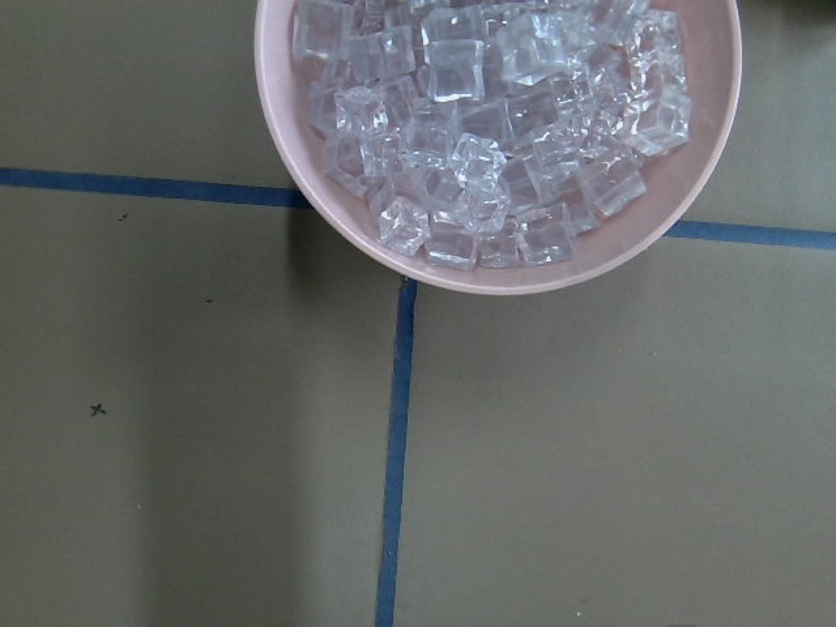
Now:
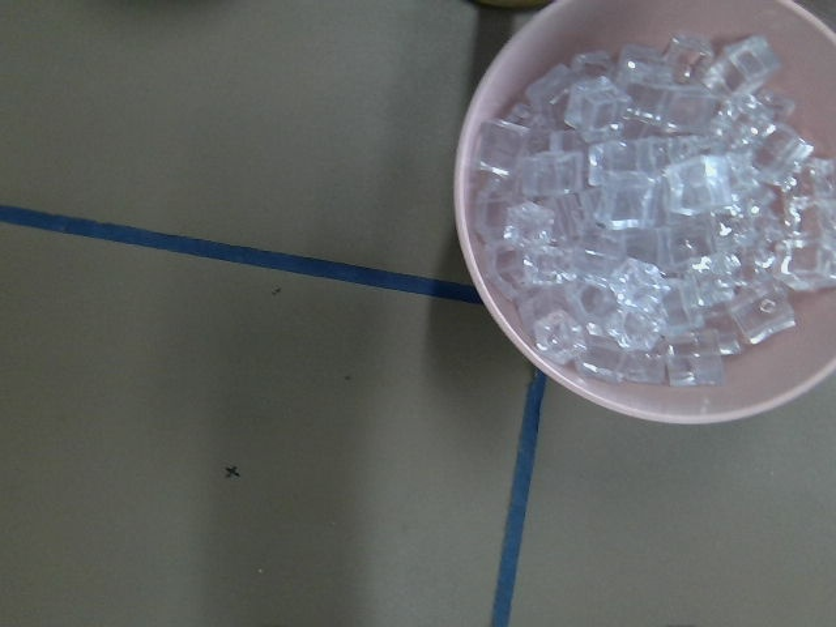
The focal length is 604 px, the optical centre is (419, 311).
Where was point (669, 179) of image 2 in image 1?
[501, 46]
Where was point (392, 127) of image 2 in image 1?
[228, 29]
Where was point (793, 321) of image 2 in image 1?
[645, 187]
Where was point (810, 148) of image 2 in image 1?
[648, 0]
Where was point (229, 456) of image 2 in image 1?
[91, 394]
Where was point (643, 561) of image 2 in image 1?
[531, 456]
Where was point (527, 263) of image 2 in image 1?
[364, 152]
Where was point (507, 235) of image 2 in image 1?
[339, 125]
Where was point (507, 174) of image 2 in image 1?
[332, 58]
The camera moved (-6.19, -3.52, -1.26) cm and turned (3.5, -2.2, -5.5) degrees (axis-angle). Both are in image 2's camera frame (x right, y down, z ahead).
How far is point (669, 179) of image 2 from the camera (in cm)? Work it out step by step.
Match in image 1: (501, 46)
Lens distortion: small
Corrected for the turn = (501, 46) rotated by (-3.5, 2.2, 5.5) degrees = (545, 97)
Shift in x = 545 - 669 = -124 px
Pixels from centre = 545 - 419 = 126 px
Depth = (focal length · move right - pixels from centre · move ahead) / shift = (604 · (-6.19) - 126 · (-1.26)) / (-124) = (-3738.76 - (-158.76)) / (-124) = -3580 / (-124) = 28.9 cm
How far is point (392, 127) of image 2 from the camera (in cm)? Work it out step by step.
Match in image 1: (228, 29)
Lens distortion: small
Corrected for the turn = (228, 29) rotated by (-3.5, 2.2, 5.5) degrees = (283, 60)
Shift in x = 283 - 392 = -109 px
Pixels from centre = 283 - 419 = -136 px
Depth = (focal length · move right - pixels from centre · move ahead) / shift = (604 · (-6.19) - (-136) · (-1.26)) / (-109) = (-3738.76 - 171.36) / (-109) = -3910.12 / (-109) = 35.9 cm
